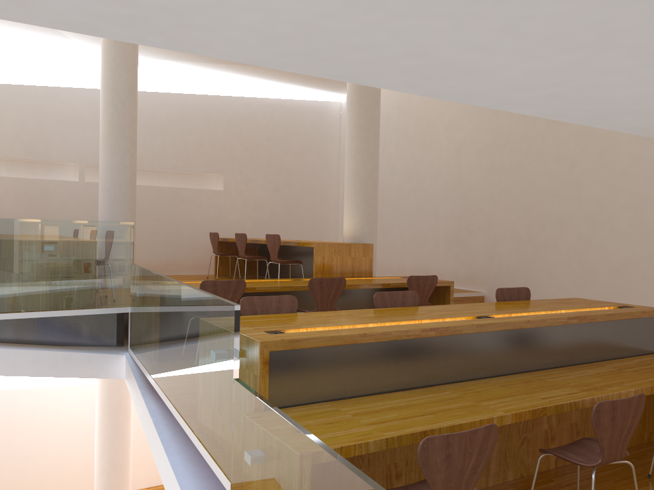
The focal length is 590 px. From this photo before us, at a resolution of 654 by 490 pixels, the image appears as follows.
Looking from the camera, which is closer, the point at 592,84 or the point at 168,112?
the point at 592,84

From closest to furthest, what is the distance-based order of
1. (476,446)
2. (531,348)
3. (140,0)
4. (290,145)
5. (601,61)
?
(140,0) → (601,61) → (476,446) → (531,348) → (290,145)

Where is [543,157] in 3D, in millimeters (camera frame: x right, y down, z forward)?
(2531, -1030, 6859)

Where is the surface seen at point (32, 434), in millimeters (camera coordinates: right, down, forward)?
(-4157, 2670, 8296)

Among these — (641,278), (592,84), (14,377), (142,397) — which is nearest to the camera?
(592,84)

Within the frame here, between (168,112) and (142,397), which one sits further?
(168,112)

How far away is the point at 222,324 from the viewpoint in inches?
106

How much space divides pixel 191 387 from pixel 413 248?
6100 millimetres

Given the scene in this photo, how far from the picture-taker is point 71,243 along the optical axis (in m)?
5.06

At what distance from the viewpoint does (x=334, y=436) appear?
90.2 inches

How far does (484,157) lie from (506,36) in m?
7.55

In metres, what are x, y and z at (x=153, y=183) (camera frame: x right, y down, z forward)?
(-2.73, -0.97, 9.28)

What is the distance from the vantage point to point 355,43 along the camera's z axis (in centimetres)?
47

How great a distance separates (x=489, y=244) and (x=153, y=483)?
20.7 feet

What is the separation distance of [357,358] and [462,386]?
2.14 feet

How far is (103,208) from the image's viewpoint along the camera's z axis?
699 centimetres

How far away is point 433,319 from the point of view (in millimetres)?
3394

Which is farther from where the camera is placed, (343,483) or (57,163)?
(57,163)

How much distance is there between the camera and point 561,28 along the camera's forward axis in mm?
420

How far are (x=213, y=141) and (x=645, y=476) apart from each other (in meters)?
7.74

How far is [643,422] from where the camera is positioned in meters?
4.03

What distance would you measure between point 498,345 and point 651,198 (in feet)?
11.2

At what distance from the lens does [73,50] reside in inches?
331
